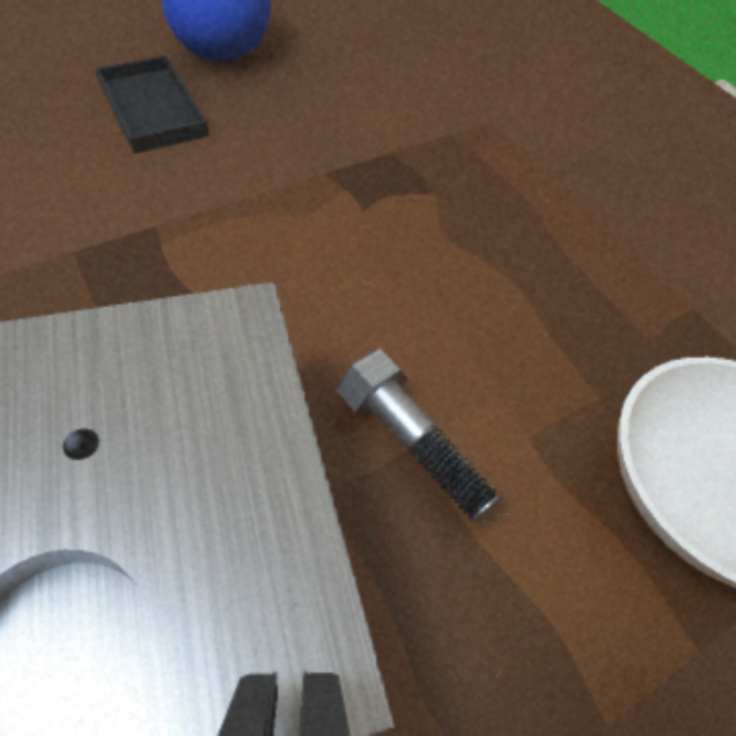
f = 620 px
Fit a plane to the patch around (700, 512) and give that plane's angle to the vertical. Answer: 90°
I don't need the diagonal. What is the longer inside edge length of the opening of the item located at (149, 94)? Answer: 69 millimeters
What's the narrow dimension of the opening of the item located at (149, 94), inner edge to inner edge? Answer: 40 millimeters
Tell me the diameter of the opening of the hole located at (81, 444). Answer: 10 millimeters
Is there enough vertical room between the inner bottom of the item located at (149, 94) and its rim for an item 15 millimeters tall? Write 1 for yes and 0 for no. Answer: 0
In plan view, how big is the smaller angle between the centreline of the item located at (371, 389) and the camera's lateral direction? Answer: 51°
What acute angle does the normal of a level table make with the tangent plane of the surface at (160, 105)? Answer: 90°
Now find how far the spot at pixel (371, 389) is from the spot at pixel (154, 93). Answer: 255 millimeters
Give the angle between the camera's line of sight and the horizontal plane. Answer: 55°
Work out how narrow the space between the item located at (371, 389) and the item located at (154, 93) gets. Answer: 188 millimeters
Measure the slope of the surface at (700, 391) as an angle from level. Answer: 55°
